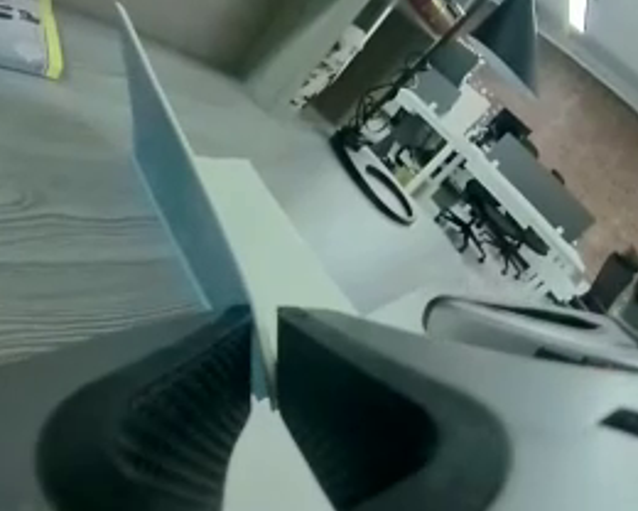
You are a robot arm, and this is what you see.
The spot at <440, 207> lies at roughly 12.1 ft from the camera.
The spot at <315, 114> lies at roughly 2.3 ft from the camera.
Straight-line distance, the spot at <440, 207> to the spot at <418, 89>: 4.7 ft.
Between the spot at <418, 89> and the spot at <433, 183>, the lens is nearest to the spot at <418, 89>.
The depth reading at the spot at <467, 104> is 7.9 ft.
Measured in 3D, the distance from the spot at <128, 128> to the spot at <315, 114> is 1.6 ft.
